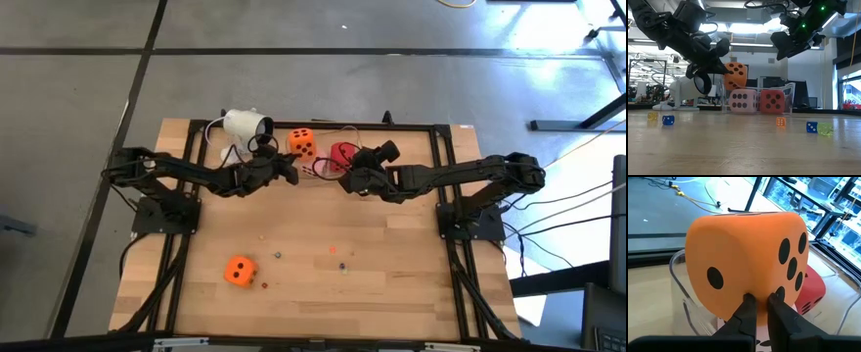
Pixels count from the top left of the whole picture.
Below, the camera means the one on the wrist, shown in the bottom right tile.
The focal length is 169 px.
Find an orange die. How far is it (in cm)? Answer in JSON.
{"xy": [747, 255], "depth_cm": 9.5}
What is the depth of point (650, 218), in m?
1.70
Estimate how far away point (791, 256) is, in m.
0.12
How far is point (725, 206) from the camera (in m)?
2.59
